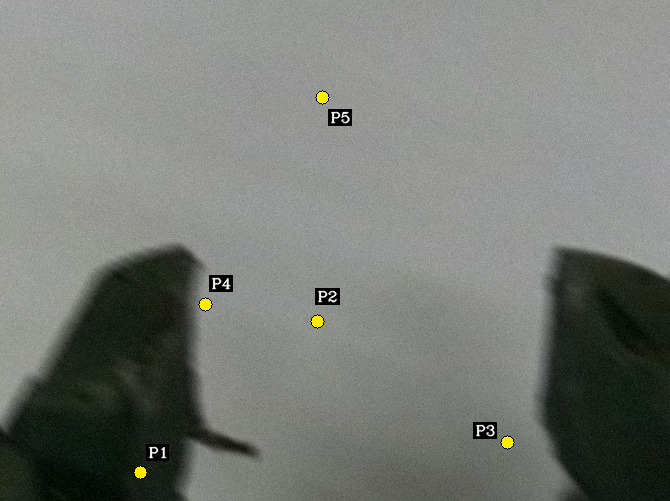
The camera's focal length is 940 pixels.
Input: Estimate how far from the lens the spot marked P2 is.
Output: approx. 15.4 cm
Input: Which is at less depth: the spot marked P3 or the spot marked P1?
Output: the spot marked P1
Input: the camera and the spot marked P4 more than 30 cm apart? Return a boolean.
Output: false
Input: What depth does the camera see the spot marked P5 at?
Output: approx. 18.0 cm
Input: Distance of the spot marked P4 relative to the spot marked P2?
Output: approx. 1.9 cm
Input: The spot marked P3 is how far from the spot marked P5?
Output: approx. 7.5 cm
